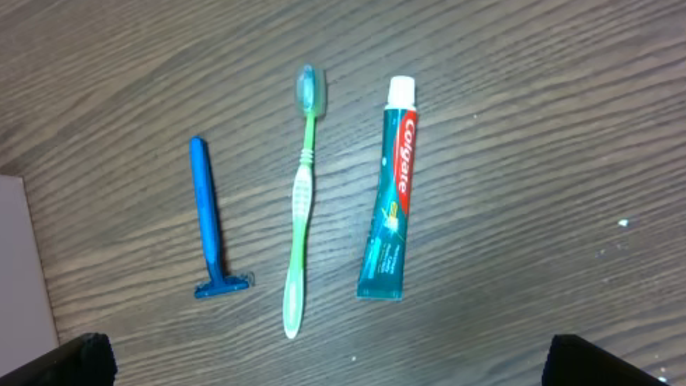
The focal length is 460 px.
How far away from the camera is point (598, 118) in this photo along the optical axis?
0.299 metres

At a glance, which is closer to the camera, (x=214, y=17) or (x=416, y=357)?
(x=416, y=357)

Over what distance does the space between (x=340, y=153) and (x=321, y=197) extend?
0.113 feet

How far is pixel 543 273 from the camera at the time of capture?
29.6cm

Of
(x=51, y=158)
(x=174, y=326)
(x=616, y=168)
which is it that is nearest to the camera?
(x=616, y=168)

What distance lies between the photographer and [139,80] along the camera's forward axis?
0.346m

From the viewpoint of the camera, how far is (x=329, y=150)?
12.66 inches

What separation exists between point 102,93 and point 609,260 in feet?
1.254

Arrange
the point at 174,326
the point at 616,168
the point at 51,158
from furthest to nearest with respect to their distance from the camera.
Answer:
the point at 51,158 > the point at 174,326 > the point at 616,168

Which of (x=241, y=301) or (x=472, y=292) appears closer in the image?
(x=472, y=292)

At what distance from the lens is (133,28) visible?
0.350 metres

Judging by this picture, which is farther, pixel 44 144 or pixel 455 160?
pixel 44 144

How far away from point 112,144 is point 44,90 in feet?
0.263

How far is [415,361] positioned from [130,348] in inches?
8.19

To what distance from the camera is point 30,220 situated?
13.63 inches

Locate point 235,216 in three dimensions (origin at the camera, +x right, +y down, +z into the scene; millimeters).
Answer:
(-78, 17, 327)

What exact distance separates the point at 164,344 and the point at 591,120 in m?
0.333

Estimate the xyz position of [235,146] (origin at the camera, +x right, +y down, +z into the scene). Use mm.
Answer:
(-79, -34, 331)

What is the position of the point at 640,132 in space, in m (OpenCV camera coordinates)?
(0.189, -0.039, 0.295)

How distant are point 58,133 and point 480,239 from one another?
0.332 meters

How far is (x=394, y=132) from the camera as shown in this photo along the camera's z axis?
0.295 metres

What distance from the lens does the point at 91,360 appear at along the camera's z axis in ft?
0.283

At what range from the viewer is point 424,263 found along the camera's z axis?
30.7 centimetres
